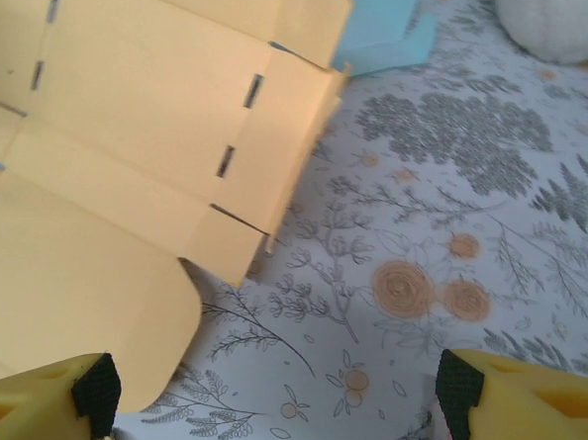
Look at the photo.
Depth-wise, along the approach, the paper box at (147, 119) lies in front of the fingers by 16.9 centimetres.
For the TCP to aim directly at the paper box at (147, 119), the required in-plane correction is 7.7 centimetres left and 3.0 centimetres up.
